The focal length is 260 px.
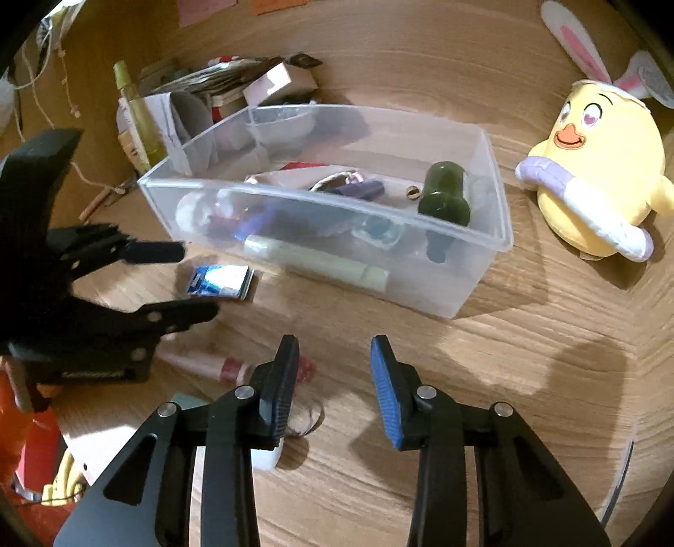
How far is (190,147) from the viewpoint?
0.634 feet

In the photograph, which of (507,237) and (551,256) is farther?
(551,256)

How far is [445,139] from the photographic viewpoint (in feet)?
0.640

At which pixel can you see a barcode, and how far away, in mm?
(221, 282), 178 mm

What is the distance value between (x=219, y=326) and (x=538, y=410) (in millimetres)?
215

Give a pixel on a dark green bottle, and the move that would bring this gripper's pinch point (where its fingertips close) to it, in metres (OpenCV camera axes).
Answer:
[445, 194], offset (0.080, -0.098, 0.038)

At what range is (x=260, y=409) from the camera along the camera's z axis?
0.067 metres

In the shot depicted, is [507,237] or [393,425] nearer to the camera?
[393,425]

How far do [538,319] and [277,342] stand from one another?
0.183 meters

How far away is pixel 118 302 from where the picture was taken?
0.602 feet

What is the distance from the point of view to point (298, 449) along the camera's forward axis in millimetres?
114

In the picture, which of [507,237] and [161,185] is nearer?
[507,237]

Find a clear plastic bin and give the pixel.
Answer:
(320,196)

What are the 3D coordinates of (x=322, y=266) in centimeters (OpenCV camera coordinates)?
(-0.6, -0.8, 16.5)

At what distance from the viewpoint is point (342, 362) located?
143mm

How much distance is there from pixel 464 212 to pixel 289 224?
0.397 feet

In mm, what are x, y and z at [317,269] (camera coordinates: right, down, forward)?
(-9, -6, 171)

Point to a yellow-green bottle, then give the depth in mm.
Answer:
(141, 110), 233 mm

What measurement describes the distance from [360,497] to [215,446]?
9.3cm

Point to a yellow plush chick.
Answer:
(598, 177)

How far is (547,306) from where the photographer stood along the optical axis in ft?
0.481

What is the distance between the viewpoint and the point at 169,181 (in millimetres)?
149
